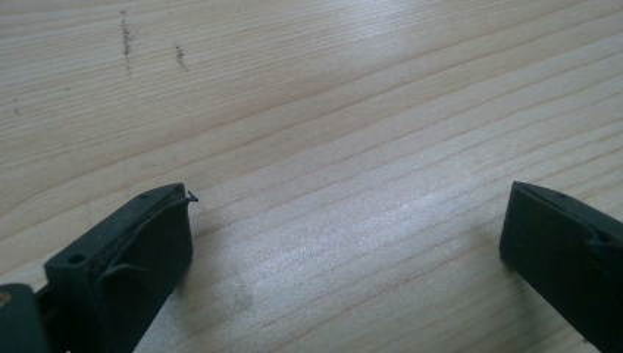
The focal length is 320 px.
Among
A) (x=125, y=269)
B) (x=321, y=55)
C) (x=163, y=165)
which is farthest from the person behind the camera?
(x=321, y=55)

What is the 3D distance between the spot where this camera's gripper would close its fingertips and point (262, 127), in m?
0.038

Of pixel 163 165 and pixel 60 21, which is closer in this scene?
pixel 163 165

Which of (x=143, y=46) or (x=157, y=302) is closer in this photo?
(x=157, y=302)

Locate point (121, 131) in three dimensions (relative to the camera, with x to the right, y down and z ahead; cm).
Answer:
(-7.1, -1.7, 11.8)

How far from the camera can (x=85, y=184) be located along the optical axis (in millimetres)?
109

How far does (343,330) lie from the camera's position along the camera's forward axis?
0.090 metres

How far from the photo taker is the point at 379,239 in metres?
0.101

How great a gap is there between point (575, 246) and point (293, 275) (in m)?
0.068

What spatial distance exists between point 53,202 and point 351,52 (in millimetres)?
124

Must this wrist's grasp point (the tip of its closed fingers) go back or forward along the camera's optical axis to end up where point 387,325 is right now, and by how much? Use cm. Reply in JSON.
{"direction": "back", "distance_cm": 2.3}

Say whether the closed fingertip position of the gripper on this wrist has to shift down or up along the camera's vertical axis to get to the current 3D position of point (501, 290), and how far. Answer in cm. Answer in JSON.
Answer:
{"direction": "down", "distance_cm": 2.6}

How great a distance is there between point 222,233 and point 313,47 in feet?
0.282

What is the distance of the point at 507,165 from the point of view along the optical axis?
112 millimetres

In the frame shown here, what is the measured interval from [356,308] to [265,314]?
2.6cm

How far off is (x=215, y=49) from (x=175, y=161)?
0.055 metres

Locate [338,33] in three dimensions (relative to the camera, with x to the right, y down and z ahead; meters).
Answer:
(0.012, -0.063, 0.140)

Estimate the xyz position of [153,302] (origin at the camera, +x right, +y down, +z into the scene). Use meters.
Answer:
(-0.036, 0.028, 0.072)

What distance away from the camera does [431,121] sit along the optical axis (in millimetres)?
120

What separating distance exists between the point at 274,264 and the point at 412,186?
0.052 metres

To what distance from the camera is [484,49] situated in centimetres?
13.6

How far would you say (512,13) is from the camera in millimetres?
145

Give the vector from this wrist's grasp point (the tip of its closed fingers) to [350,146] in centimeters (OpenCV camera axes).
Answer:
(0.4, -1.8, 0.2)

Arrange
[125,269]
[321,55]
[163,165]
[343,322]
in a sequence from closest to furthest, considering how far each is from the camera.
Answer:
[125,269]
[343,322]
[163,165]
[321,55]

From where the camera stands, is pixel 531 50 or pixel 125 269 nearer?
pixel 125 269

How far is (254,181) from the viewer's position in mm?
109

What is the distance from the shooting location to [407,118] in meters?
0.120
